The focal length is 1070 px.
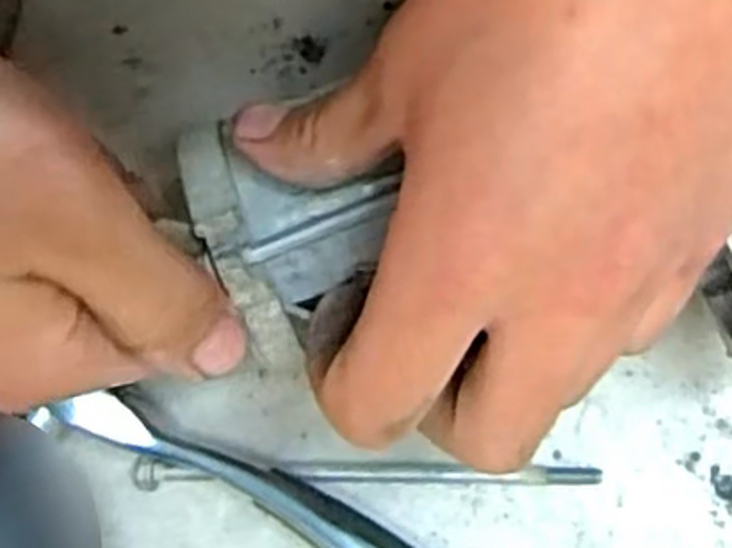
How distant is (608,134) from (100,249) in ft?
0.332

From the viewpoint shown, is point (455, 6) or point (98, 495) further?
point (98, 495)

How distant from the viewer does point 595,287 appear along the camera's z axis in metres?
0.198

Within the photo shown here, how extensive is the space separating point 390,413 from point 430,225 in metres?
0.040

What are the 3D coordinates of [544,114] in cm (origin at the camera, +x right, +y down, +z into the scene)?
(3.1, -2.8, 18.6)

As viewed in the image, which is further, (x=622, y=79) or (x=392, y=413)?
(x=392, y=413)

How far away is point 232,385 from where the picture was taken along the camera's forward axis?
315 millimetres

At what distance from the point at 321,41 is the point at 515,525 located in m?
0.169

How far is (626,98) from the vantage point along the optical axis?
0.607 feet

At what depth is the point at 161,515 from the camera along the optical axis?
305mm

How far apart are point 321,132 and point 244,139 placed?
0.073ft

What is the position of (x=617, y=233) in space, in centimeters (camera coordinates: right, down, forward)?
(4.7, -0.7, 19.5)

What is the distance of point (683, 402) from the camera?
301mm

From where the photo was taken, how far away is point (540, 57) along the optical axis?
185 millimetres

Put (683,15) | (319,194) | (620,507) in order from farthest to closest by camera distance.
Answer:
(620,507)
(319,194)
(683,15)

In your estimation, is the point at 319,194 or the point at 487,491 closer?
the point at 319,194

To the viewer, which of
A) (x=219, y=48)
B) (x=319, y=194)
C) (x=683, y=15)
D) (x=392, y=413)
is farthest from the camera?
(x=219, y=48)

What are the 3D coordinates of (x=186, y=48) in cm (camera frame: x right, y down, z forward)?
(-5.9, -7.5, 36.2)

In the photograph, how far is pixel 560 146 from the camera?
18.5 centimetres

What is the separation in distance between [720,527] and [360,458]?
10.1cm

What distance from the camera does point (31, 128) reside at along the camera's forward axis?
0.212m

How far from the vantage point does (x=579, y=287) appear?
0.198 m

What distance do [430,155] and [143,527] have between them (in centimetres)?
15.6
